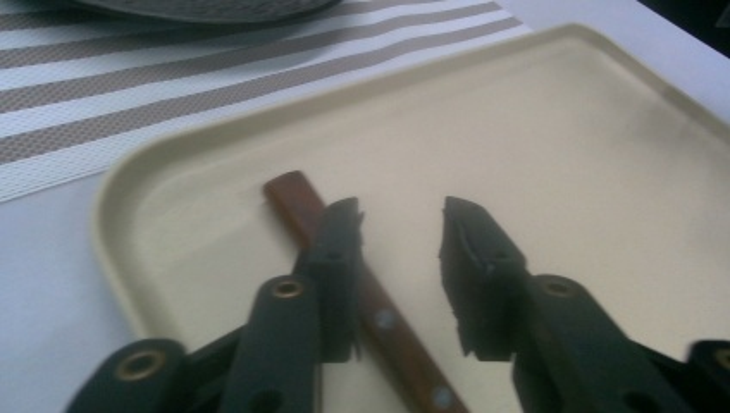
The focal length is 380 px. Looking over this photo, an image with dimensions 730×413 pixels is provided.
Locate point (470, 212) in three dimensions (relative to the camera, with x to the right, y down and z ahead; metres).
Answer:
(0.027, 0.001, 0.095)

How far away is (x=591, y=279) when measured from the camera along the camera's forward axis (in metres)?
0.165

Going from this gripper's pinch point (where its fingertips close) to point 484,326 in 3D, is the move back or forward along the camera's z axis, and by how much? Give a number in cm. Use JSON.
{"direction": "back", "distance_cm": 3.6}

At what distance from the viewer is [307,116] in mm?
165

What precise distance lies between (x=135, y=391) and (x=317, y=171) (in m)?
0.112

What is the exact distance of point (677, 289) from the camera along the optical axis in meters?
0.178

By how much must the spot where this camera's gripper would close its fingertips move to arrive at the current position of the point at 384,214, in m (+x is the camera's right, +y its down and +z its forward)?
(-0.002, -0.004, 0.038)

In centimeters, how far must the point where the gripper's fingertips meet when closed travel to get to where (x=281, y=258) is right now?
4.2

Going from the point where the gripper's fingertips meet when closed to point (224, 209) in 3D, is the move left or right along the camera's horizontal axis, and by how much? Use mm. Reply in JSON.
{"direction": "left", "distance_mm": 59}

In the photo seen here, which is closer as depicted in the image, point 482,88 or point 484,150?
point 484,150

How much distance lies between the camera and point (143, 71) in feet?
0.520

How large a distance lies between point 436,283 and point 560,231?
0.077 metres

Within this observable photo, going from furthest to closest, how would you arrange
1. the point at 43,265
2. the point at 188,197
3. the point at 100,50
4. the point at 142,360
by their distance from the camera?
the point at 100,50 → the point at 188,197 → the point at 43,265 → the point at 142,360

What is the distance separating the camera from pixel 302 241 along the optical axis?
126 millimetres

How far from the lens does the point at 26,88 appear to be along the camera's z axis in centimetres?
13.7

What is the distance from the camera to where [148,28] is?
0.174 m

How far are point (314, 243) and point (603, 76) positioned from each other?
1.006 feet

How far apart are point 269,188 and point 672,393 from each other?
115mm

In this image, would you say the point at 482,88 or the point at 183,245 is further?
the point at 482,88

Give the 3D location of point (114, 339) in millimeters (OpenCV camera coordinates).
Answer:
(-69, 37, 102)

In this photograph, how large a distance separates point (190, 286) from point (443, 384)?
3.21 inches

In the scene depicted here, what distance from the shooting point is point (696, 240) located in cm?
20.6

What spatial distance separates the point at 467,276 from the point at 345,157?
3.65 inches

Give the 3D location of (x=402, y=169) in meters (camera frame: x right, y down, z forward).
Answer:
(0.016, -0.017, 0.168)

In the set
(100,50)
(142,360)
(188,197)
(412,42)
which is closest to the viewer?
(142,360)

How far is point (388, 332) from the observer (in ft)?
0.375

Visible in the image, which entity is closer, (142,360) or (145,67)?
(142,360)
